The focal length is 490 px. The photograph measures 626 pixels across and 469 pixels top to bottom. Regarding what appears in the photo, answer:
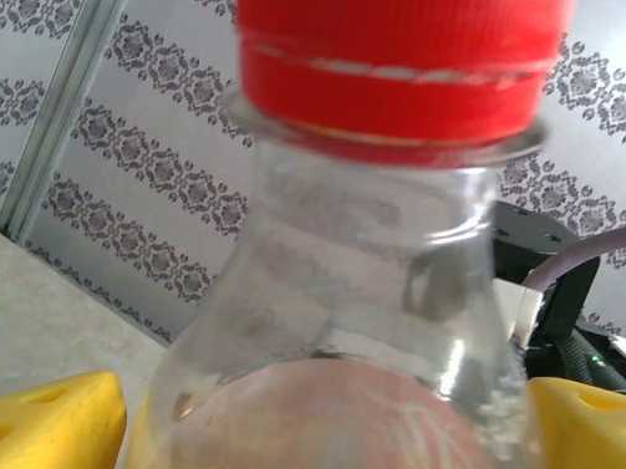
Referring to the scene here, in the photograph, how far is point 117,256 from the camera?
77.9 centimetres

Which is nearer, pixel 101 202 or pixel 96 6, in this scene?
pixel 96 6

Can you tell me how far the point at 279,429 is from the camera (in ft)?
0.244

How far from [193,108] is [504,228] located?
1.845ft

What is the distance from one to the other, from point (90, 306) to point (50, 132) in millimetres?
264

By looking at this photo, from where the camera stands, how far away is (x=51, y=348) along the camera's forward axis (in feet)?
2.007

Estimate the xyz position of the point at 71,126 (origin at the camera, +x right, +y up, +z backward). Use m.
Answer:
(-0.361, 0.162, -0.729)

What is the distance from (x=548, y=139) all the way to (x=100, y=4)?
2.029 feet

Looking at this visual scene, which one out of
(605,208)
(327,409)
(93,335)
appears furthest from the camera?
(93,335)

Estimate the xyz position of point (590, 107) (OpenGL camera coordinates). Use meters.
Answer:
(0.345, 0.158, -0.595)

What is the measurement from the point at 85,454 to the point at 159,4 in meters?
0.694

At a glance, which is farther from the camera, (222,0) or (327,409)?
(222,0)

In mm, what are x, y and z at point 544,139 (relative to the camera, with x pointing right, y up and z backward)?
(294, 120, -612)

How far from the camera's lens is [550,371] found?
0.847ft

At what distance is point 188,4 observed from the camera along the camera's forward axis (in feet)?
2.129

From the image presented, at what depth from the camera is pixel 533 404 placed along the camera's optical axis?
90 millimetres

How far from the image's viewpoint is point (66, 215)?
777 mm

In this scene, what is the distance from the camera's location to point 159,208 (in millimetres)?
742

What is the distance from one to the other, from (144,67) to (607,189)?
645 mm

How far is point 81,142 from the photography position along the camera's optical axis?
737mm

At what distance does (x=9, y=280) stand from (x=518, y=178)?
69.6cm

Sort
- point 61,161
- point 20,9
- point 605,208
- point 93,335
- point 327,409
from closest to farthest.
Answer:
1. point 327,409
2. point 20,9
3. point 605,208
4. point 93,335
5. point 61,161

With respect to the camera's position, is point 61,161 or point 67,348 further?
point 61,161
